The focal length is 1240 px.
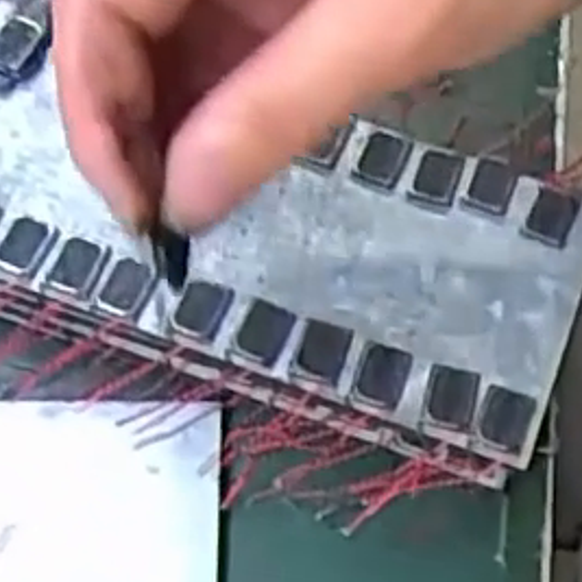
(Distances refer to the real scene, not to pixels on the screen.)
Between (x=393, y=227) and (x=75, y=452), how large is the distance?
10.5 centimetres

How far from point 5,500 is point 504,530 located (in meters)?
0.134

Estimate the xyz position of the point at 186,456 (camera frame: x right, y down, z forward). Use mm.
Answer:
(-28, 45, 332)

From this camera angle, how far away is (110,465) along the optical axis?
33.4cm

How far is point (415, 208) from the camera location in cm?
33.6

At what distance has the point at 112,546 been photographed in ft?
1.070

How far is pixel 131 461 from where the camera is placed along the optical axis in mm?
335

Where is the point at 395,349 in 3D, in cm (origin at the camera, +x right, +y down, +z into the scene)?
(2.7, 1.5, 32.0)

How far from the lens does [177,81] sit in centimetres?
28.2

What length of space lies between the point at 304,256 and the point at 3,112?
0.307ft

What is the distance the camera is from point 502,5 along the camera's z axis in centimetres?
23.5

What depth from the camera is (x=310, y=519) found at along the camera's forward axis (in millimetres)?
335

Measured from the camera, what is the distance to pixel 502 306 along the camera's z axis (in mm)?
326

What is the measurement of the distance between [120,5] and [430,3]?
0.188ft

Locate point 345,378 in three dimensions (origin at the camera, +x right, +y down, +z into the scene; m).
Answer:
(0.014, 0.022, 0.315)

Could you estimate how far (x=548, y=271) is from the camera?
330mm

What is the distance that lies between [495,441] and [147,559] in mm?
97

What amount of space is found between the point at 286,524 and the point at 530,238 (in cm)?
10.2
